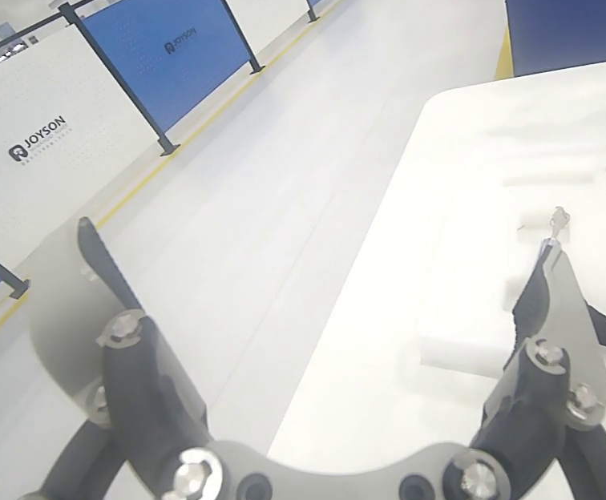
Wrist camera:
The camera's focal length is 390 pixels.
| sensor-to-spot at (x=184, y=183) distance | 2.5 m |
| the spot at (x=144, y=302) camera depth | 1.8 m |
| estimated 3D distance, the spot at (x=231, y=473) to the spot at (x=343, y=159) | 1.9 m |
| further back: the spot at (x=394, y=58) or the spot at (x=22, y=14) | The spot at (x=22, y=14) |
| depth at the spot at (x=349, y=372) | 0.4 m |
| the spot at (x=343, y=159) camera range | 1.9 m |
